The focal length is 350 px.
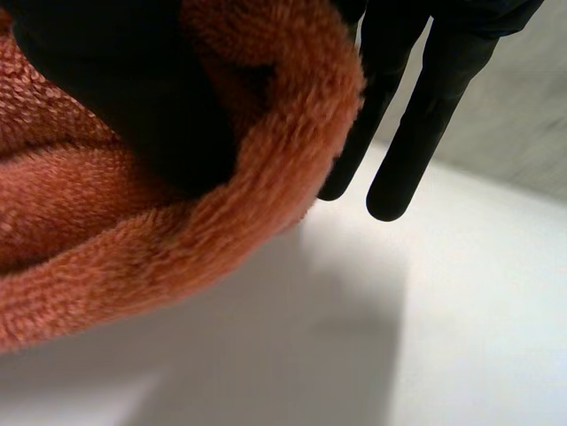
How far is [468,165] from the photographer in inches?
22.61

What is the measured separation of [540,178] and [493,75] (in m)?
0.18

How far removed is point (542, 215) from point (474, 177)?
143 mm

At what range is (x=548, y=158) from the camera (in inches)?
20.85

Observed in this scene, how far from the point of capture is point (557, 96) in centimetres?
50.3

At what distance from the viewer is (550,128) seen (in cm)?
51.7

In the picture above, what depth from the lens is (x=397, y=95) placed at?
579 millimetres

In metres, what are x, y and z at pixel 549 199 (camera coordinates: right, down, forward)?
(0.425, -0.017, 0.545)

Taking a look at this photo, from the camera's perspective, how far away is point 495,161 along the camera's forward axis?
1.829 ft

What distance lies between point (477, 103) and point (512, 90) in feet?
0.16

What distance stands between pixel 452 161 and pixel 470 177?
4.0 cm

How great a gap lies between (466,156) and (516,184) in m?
0.09

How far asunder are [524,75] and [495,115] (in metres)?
0.06

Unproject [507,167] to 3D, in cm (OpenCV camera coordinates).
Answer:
(36.3, -6.8, 55.4)

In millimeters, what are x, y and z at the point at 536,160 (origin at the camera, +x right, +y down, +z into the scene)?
(397, -77, 536)

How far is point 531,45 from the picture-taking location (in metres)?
0.50

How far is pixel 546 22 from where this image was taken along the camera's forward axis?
1.585 feet

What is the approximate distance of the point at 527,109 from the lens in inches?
20.50
